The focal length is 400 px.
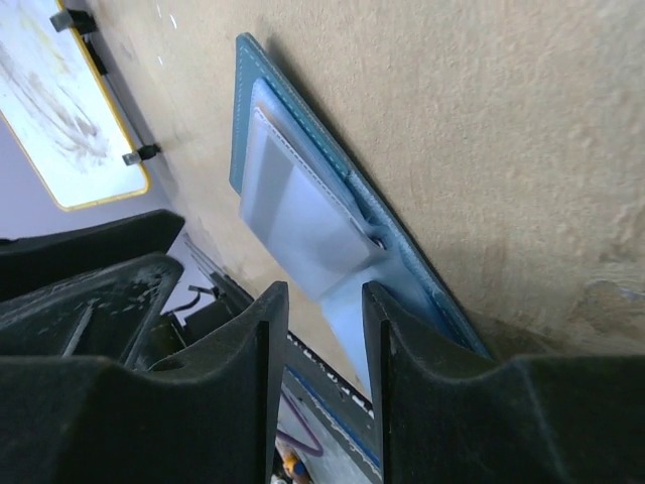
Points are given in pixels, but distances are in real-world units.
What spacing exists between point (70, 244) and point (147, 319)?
58mm

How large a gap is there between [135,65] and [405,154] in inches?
13.42

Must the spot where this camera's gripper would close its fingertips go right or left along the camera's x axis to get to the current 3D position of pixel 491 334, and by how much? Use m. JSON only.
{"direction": "right", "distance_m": 0.045}

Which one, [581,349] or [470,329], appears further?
[470,329]

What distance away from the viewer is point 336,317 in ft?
0.588

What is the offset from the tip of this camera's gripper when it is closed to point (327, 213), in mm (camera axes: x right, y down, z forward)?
(0, -27, -19)

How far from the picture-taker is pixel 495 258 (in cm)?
9.1

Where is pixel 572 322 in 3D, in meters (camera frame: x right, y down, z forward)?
(0.050, 0.015, 0.081)

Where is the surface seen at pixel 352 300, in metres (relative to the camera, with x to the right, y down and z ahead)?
(0.009, 0.022, 0.161)

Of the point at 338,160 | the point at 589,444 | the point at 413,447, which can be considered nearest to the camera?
the point at 589,444

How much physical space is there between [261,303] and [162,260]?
5.8 cm

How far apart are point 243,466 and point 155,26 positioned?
0.252m

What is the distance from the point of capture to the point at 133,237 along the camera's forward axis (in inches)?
7.41

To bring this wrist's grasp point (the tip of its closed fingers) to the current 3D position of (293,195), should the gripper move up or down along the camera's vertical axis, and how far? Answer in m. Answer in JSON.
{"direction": "up", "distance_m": 0.035}

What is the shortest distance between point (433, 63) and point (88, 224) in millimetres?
714

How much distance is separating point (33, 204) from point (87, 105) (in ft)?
0.848

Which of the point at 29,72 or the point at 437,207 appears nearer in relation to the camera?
the point at 437,207

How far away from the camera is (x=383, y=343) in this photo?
9.4cm

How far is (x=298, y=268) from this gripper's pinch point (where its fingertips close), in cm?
3.3

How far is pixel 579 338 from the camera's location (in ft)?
0.267

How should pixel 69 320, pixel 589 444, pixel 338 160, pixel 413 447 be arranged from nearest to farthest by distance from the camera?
pixel 589 444 < pixel 413 447 < pixel 338 160 < pixel 69 320

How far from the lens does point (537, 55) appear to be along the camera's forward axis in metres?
0.061

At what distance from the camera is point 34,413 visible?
3.2 centimetres

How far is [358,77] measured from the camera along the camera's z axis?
10.1cm

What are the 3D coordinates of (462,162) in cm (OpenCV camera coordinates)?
(2.9, -1.8, 8.6)

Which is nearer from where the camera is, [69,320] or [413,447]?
[413,447]

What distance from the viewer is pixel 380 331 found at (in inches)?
3.84
